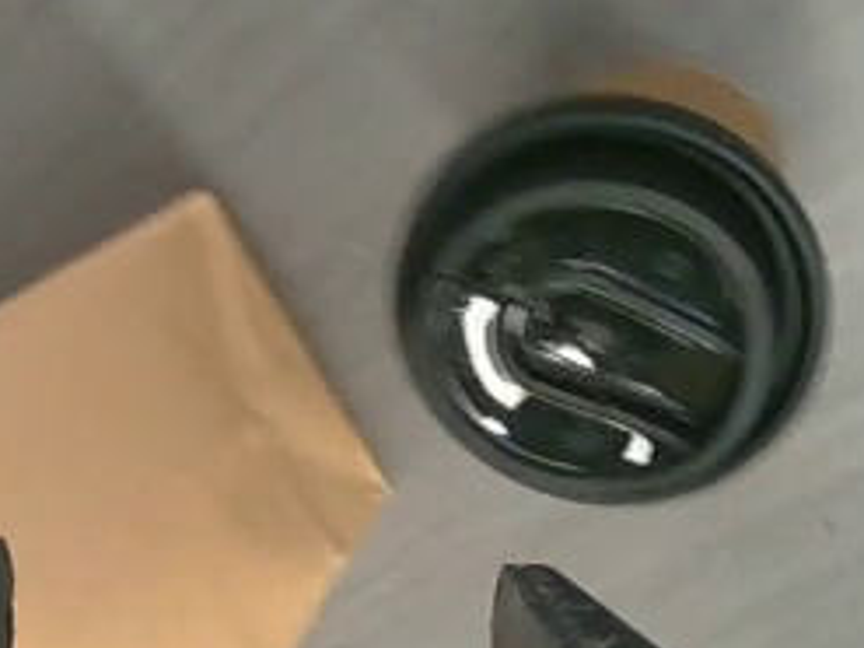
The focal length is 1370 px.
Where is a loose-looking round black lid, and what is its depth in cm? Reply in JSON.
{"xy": [613, 281], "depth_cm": 26.5}
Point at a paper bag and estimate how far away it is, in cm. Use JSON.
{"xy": [134, 422], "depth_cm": 34.5}
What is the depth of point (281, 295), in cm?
41.6
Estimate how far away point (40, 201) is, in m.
0.43
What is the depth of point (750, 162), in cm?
25.6
